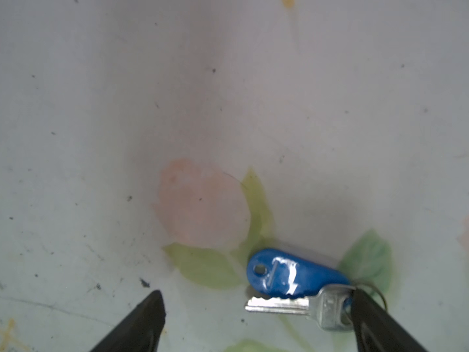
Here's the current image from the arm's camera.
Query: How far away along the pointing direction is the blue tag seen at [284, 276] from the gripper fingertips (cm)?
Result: 0.9 cm
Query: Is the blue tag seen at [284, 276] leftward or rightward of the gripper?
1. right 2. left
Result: 1
